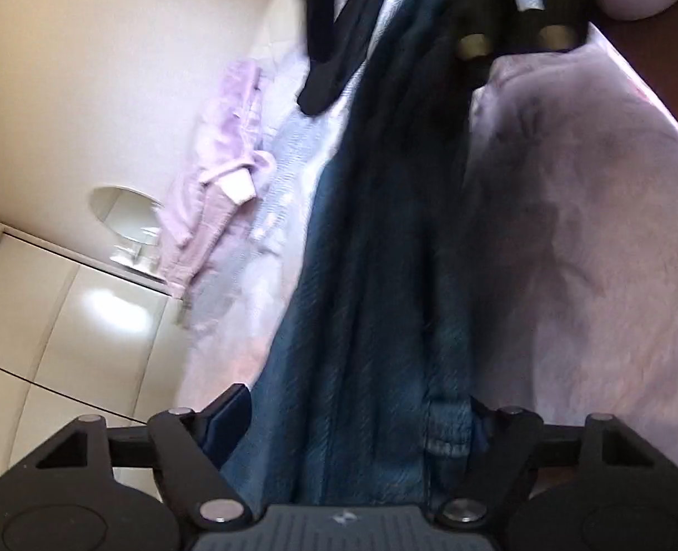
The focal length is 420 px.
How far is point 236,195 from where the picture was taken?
3.140 feet

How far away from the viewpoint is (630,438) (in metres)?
0.073

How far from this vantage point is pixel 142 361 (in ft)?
7.596

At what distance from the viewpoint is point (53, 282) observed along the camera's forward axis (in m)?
2.216

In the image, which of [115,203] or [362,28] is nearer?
[362,28]

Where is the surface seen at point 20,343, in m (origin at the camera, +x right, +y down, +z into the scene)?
(-1.928, 0.380, 1.954)

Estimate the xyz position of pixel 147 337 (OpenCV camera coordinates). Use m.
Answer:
(-1.200, 0.378, 2.395)

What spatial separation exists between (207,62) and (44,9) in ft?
2.560

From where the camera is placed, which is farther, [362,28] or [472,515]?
[362,28]

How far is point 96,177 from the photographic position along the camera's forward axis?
1839 millimetres

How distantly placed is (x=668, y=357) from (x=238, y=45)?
1.496 meters

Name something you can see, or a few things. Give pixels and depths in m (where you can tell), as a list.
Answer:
- pale pink cover (601,247)
- black garment (345,36)
- lilac garment (223,158): 0.969 m

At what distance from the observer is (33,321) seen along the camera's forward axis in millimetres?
2053

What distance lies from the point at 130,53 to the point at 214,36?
370 mm

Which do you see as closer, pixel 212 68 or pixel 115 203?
pixel 212 68

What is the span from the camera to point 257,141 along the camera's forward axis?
1018 mm

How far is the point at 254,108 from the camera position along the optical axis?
1047 millimetres

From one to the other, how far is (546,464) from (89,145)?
2132 millimetres
